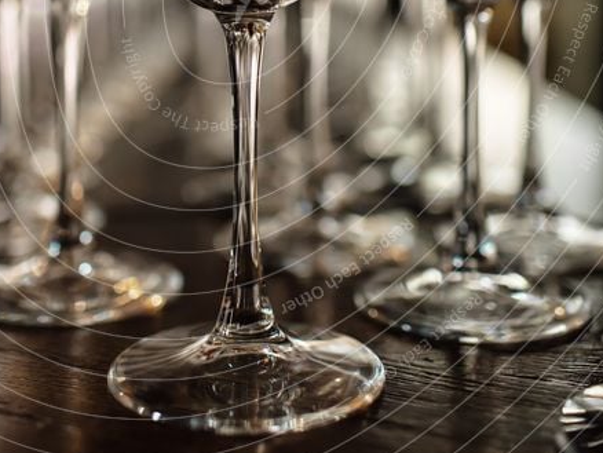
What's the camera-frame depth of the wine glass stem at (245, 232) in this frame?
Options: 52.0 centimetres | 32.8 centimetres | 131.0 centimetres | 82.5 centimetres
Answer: 52.0 centimetres
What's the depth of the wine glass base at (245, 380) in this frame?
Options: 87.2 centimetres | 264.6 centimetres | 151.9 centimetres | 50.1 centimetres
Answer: 50.1 centimetres
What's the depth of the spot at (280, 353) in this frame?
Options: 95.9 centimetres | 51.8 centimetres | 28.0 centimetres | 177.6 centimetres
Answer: 51.8 centimetres
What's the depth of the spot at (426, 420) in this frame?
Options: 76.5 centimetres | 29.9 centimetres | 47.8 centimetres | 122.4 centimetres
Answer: 47.8 centimetres
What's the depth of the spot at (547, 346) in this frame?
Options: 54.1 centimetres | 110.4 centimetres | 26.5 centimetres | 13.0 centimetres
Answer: 54.1 centimetres
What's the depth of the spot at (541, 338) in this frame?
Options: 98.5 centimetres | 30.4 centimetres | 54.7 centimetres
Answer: 54.7 centimetres
